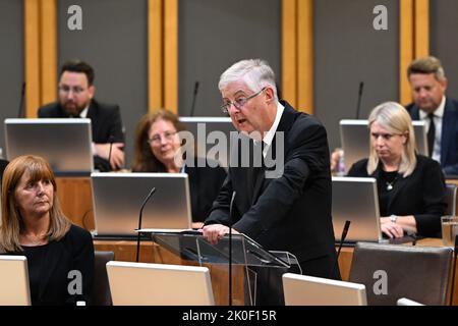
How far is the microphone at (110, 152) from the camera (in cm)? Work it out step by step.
Opposite edges: (111, 135), (111, 170)
Physical span across the view ~ 21.9 cm
Span in the image = 170 - 135 = 35 px
Focal length ~ 2020 px
Distance from the camera = focal length * physical span / span in the image = 2020 * 21.9 / 35 = 1263.9 cm
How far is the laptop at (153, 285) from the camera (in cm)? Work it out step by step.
Opposite edges: (108, 283), (211, 283)
Physical span across the view ~ 27.2 cm
Span in the image = 211 - 108 = 103 px
Distance from the camera = focal length * physical span / span in the image = 2020 * 27.2 / 103 = 533.4 cm
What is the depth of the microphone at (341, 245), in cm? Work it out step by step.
Opposite edges: (350, 221), (338, 274)
Physical span across the view ~ 18.1 cm
Span in the image = sqrt((350 - 338)**2 + (274 - 221)**2) = 54 px
Distance from the camera = focal length * physical span / span in the image = 2020 * 18.1 / 54 = 677.1 cm
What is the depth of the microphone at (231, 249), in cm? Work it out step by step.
Opposite edges: (232, 194), (229, 305)
Physical span across the view ~ 31.9 cm
Span in the image = sqrt((232 - 229)**2 + (305 - 194)**2) = 111 px
Distance from the camera = focal length * physical span / span in the image = 2020 * 31.9 / 111 = 580.5 cm
